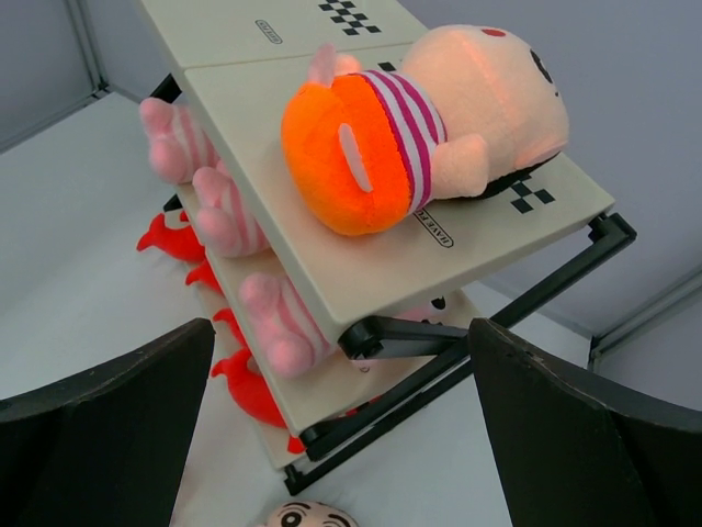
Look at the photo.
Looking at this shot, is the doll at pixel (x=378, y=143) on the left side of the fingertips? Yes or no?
no
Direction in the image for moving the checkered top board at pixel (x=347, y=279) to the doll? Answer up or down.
up
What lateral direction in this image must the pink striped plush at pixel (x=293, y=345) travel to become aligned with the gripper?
right
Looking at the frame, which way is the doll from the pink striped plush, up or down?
up
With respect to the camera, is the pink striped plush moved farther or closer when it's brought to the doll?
closer
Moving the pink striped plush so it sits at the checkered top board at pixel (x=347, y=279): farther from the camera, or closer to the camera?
closer
